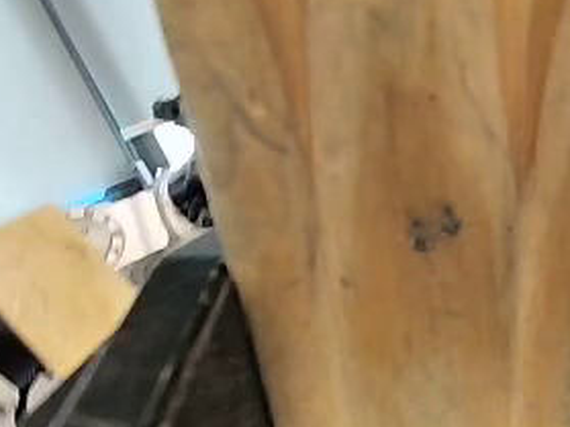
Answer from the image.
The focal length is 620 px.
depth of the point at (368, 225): 63 mm
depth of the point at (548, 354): 67 mm
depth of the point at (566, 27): 55 mm
